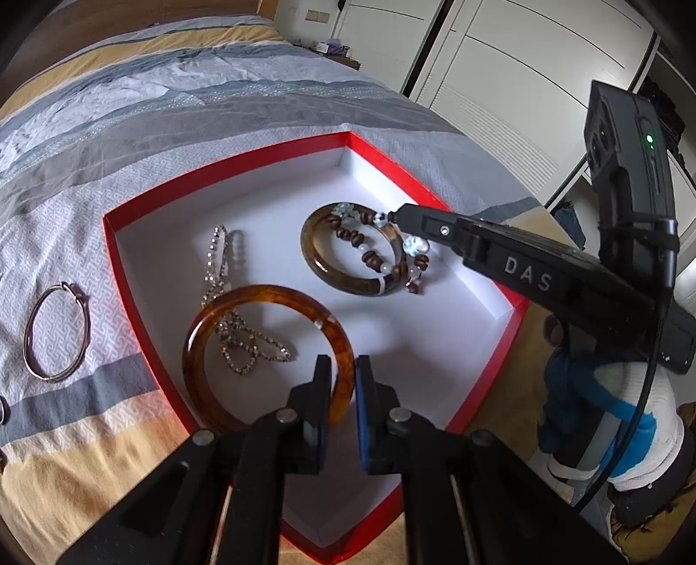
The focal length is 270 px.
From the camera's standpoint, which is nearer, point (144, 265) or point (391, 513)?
point (391, 513)

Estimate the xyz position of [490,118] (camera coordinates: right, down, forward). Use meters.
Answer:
(0.624, -0.723, 0.905)

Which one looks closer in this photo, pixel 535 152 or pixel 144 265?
pixel 144 265

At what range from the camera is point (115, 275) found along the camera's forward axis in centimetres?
9.3

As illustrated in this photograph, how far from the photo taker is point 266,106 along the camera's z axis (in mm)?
293

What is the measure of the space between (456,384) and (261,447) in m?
0.137

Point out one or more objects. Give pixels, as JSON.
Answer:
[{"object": "amber bangle", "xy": [263, 300]}, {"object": "dark brown bangle", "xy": [347, 282]}, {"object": "beaded bracelet", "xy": [382, 260]}, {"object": "silver chain", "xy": [241, 344]}, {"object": "thin metal hoop", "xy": [56, 331]}]

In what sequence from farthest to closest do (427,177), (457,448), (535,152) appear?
(535,152), (427,177), (457,448)

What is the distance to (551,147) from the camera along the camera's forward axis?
74.6 centimetres

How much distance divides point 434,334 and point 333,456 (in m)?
0.102

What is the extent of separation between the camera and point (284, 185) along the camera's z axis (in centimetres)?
20.0

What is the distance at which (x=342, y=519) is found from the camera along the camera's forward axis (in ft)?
0.307

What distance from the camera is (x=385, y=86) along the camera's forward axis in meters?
0.570

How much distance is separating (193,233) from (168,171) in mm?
86

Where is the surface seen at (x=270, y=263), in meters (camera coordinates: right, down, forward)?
(-0.048, -0.012, 0.164)

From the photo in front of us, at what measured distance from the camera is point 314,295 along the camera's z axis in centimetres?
16.2

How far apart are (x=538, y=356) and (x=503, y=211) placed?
0.200m

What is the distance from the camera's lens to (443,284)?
0.651 ft
